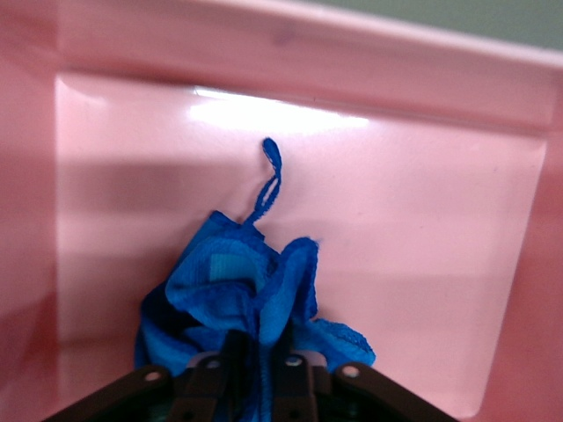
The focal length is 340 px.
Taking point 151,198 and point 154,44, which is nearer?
point 154,44

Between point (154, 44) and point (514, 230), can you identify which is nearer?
point (154, 44)

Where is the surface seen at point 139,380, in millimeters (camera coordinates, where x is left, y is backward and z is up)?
(46, -107, -53)

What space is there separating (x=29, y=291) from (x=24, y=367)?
0.135 ft

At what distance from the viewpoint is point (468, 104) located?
0.171m

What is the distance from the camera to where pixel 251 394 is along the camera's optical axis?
12.6cm

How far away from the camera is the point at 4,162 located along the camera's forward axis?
14.9 centimetres

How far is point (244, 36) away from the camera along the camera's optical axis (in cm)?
11.4

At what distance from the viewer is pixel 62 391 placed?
0.200 meters

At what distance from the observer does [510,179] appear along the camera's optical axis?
21.8 centimetres

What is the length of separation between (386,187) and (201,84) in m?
0.120

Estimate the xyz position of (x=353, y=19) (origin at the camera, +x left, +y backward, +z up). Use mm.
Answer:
(-20, -96, 55)

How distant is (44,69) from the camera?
16.1 centimetres

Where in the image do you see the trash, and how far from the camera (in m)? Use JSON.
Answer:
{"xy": [238, 294], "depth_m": 0.162}

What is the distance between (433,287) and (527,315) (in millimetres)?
65

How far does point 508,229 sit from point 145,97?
0.238 m

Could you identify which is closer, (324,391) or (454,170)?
(324,391)

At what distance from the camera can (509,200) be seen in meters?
0.221
